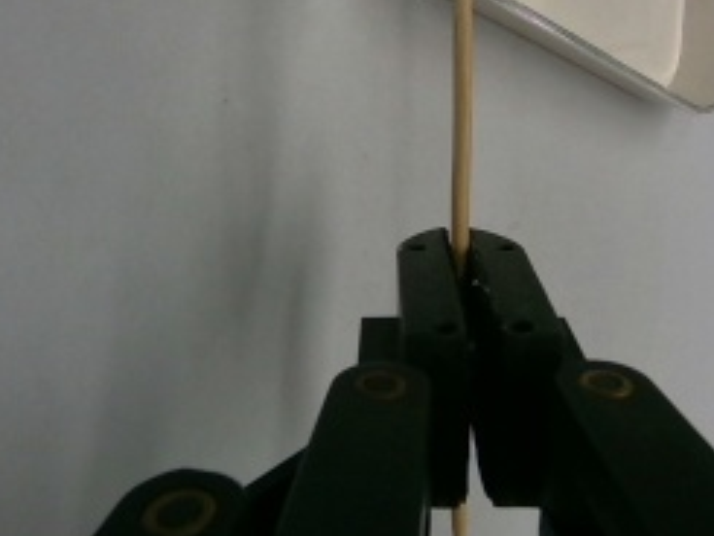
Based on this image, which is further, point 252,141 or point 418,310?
point 252,141

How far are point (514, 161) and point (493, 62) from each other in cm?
2.6

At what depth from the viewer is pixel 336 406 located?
0.07 metres

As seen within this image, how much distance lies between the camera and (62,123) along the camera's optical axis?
0.10m

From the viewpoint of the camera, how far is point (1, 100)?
0.306 feet

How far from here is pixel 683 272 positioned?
0.734ft

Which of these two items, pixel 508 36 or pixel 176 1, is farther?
pixel 508 36

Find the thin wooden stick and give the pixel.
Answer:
(459, 68)

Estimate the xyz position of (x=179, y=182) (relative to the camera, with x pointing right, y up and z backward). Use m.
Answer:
(-0.030, 0.015, -0.109)

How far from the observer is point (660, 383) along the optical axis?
0.713 feet

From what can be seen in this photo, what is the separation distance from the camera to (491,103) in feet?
0.51

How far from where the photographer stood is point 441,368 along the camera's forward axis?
7.5cm

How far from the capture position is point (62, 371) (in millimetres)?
100

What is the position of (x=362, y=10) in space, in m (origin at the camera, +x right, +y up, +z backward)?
(0.001, 0.054, -0.131)

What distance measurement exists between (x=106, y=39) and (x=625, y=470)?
0.312 feet

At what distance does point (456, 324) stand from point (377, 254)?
0.06 metres

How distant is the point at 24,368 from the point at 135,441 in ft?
0.07
